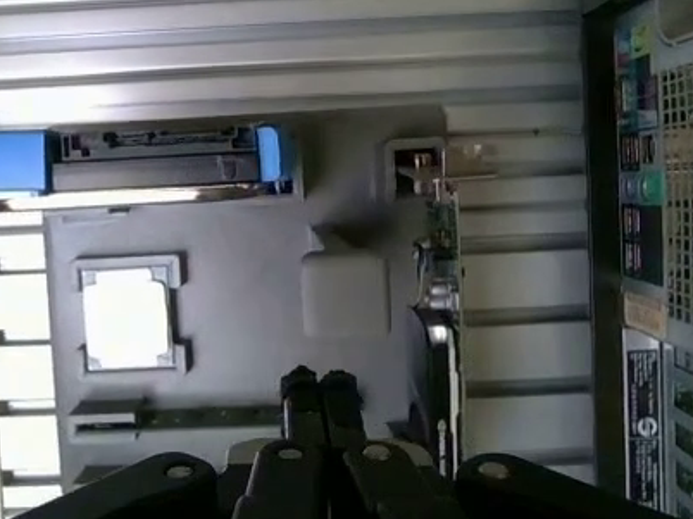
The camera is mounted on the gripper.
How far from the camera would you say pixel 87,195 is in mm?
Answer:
204 millimeters.
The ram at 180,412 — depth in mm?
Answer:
356 millimeters.
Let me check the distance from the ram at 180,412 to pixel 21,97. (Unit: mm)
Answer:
191 millimeters.
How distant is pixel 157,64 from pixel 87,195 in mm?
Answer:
170 millimeters.
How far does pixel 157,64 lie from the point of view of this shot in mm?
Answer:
350 millimeters.
